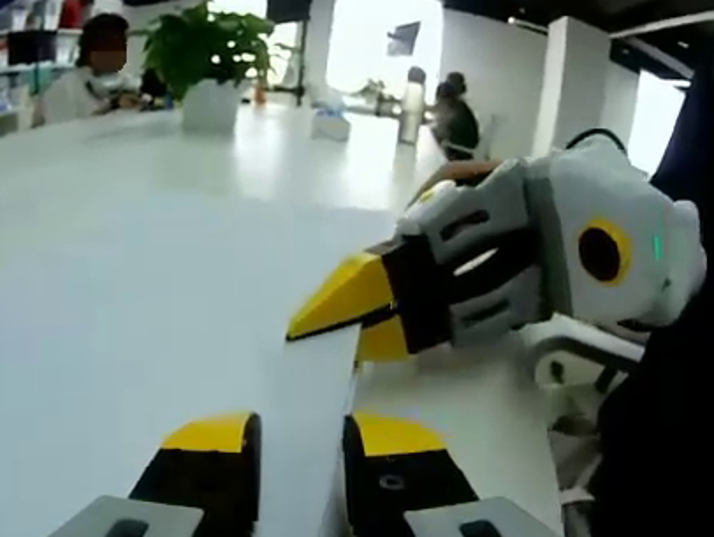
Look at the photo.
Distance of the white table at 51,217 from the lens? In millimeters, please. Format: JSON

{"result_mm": 270}

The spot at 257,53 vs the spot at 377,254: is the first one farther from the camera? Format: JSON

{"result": true}

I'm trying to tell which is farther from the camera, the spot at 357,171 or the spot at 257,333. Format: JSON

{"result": "spot at 357,171"}

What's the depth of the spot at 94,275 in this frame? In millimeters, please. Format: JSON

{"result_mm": 171}

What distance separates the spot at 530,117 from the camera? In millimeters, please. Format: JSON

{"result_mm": 5133}

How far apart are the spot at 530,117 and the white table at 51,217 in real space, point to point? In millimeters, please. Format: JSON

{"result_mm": 6219}

